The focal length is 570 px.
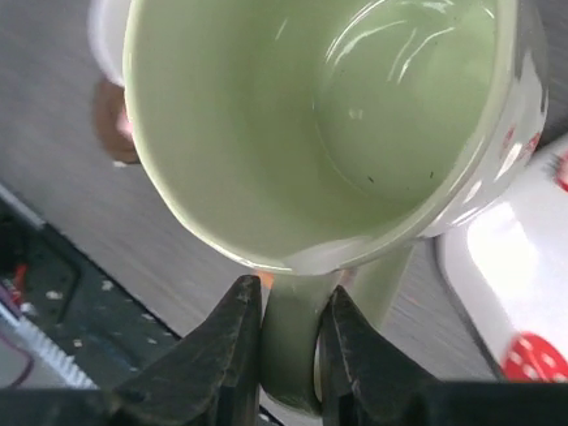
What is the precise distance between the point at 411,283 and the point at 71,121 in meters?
0.357

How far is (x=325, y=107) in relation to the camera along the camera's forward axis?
168mm

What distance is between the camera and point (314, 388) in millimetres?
119

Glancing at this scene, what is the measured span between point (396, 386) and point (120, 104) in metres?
0.467

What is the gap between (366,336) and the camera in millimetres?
100

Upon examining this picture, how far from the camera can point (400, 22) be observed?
154 millimetres

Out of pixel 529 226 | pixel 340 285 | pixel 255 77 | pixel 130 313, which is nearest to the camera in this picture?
pixel 340 285

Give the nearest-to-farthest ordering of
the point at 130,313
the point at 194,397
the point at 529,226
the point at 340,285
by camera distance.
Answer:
the point at 194,397, the point at 340,285, the point at 529,226, the point at 130,313

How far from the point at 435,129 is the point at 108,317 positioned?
1.484ft

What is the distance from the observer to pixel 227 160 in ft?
0.455

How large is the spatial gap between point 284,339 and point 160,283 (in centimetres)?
40.1

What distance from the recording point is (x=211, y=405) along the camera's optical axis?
0.225 feet

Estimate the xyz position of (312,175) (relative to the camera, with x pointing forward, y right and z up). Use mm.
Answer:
(160, 8, 11)

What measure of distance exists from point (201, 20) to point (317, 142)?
0.051 meters

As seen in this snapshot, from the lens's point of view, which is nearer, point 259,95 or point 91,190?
point 259,95

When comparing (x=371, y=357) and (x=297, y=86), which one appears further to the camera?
(x=297, y=86)

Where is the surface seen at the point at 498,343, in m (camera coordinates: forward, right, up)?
(0.355, 0.138, -0.084)

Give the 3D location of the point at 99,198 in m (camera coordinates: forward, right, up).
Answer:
(0.535, -0.172, 0.013)

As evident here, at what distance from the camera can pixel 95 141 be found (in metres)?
0.531

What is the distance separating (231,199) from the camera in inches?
5.12

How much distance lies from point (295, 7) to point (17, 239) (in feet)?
1.675

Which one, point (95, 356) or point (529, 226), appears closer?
point (529, 226)

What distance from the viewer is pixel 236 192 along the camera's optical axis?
0.437 ft
